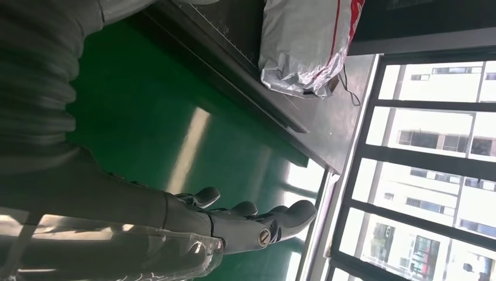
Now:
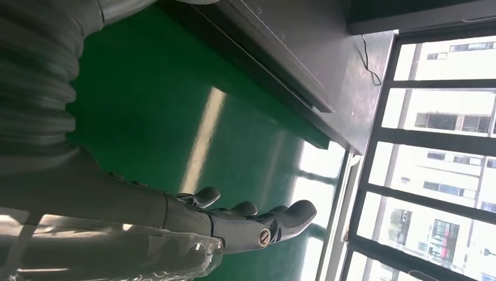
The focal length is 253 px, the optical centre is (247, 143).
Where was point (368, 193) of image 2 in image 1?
[352, 209]
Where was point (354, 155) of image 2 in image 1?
[333, 174]
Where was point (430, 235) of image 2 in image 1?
[412, 251]
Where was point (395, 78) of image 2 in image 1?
[380, 97]
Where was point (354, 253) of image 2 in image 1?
[336, 269]
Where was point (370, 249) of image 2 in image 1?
[352, 265]
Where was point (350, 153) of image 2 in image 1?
[329, 172]
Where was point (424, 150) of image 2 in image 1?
[407, 167]
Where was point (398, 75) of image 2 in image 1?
[383, 94]
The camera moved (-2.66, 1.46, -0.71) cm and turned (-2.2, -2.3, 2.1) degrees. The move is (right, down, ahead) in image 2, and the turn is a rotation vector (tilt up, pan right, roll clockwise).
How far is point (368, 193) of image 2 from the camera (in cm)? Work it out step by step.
Match in image 1: (352, 209)
Lens distortion: small
With the camera's turn undone = (352, 209) rotated by (2.2, 2.3, -2.1) degrees = (365, 196)
Disparity in x = 365 - 368 = -3 px, too small to triangulate
Estimated depth: about 183.4 cm
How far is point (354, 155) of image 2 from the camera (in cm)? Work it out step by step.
Match in image 1: (333, 174)
Lens distortion: small
With the camera's turn undone = (333, 174) rotated by (2.2, 2.3, -2.1) degrees = (345, 161)
Disparity in x = 345 - 354 = -9 px, too small to triangulate
Estimated depth: about 64.5 cm
